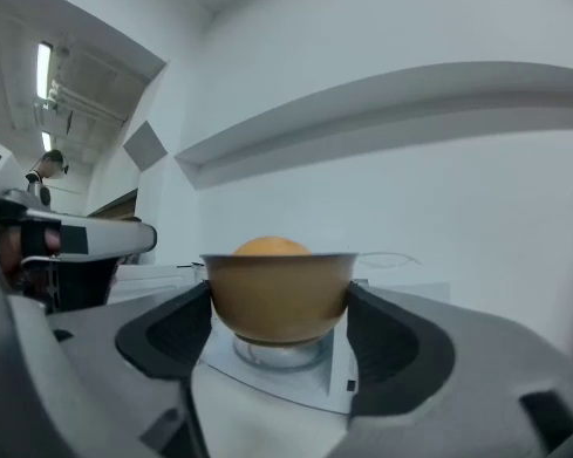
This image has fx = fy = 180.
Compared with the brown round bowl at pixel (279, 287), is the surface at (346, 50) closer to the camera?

No.

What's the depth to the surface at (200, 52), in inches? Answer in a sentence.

The camera sees the surface at (200, 52) at a depth of 32.5 in.

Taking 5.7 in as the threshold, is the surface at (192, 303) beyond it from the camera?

No.

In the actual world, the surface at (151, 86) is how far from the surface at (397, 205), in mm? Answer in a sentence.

distance from the surface at (151, 86) to the surface at (397, 205) is roughly 1456 mm

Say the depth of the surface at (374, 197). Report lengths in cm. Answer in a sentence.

The depth of the surface at (374, 197) is 49.6 cm.

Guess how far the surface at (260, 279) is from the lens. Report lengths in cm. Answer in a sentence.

From the viewpoint of this photo, the surface at (260, 279) is 7.0 cm away.

